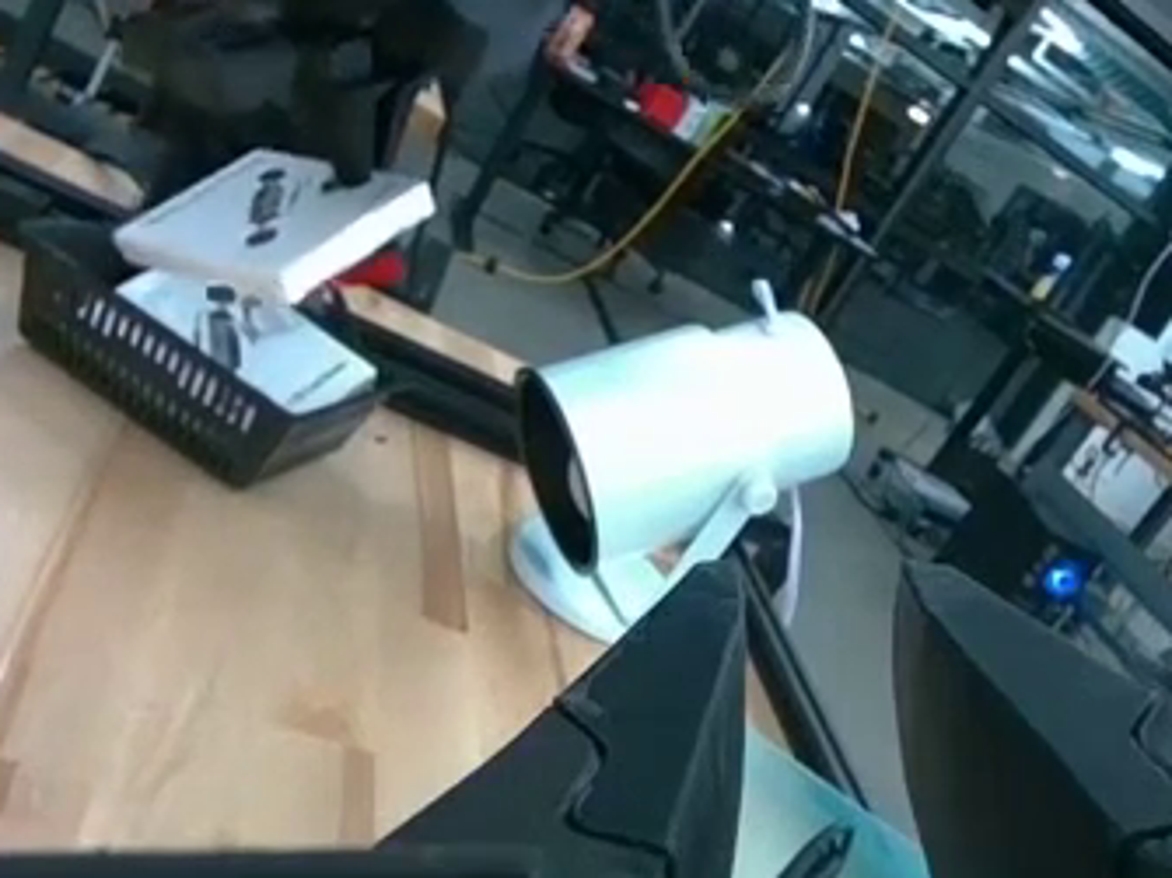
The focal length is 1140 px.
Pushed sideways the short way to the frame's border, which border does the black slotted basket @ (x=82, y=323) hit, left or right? Left
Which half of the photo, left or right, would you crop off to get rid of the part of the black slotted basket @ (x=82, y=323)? Left
